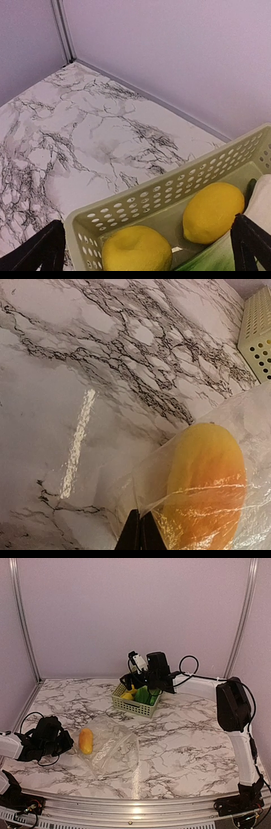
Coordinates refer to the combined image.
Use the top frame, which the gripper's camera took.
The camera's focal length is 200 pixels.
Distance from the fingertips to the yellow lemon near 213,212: 4.8 inches.
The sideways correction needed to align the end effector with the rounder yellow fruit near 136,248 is 0.3 inches left.
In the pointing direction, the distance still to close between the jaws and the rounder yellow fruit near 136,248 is 1.4 inches.
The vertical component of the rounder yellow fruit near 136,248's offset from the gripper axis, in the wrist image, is 3.1 inches down.
